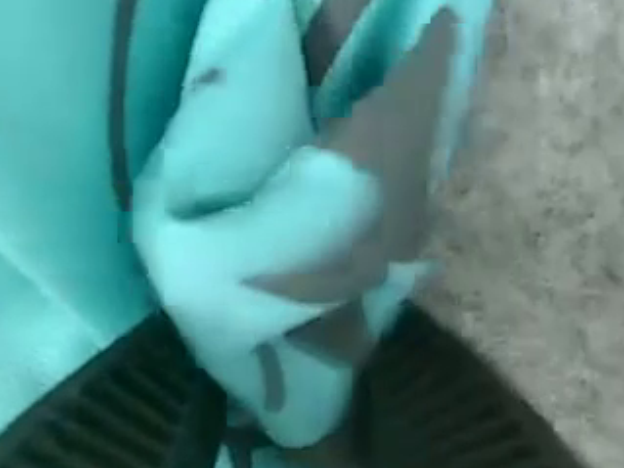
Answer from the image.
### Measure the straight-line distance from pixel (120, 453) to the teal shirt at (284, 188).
3.3 centimeters

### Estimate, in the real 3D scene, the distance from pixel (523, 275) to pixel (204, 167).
4.2 centimeters

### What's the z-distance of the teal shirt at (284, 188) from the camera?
9.9 centimeters

